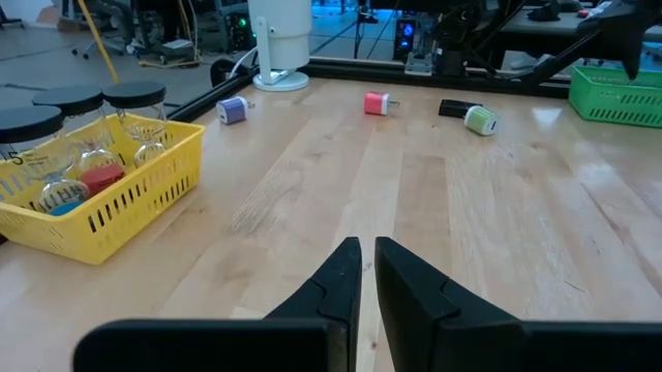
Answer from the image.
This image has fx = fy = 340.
Operator: How far ahead, along the approach direction, is the pink charger from the gripper fingers? Measure in centimeters. A rough figure will do.
Robot: Approximately 41cm
Operator: Would a 25cm advance of the TCP along its approach vector fall short of the yellow tray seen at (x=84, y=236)?
Robot: Nope
Operator: Is the pink charger on the gripper's right or left side?
Robot: Right
Operator: Sideways adjustment for the yellow tray? Measure in centimeters. A rough figure will do.
Robot: Left: 18cm
